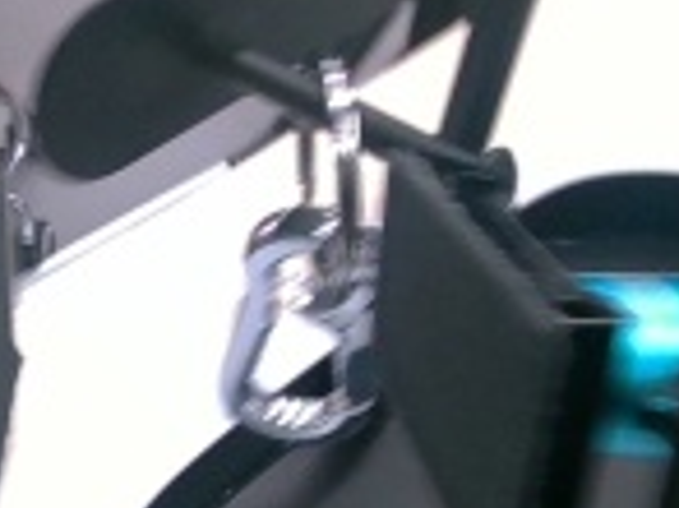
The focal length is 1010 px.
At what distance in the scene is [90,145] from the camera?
0.392 feet

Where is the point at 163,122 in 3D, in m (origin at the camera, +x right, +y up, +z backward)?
(-0.022, 0.017, -0.126)

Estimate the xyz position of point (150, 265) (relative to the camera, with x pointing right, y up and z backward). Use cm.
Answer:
(-6.9, -0.4, -35.8)

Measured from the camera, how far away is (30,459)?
0.282m

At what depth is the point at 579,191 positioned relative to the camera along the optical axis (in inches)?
14.03

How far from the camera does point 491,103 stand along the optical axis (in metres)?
0.228

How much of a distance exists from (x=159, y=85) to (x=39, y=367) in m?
0.211

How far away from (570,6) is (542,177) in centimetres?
13.6

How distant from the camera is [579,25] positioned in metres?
0.493

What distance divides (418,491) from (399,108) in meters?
0.201

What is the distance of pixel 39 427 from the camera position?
0.960ft

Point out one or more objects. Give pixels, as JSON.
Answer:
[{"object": "silver carabiner", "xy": [297, 316]}]

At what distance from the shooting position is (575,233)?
0.369 m

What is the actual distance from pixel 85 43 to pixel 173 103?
0.018 meters

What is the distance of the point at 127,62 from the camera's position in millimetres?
117
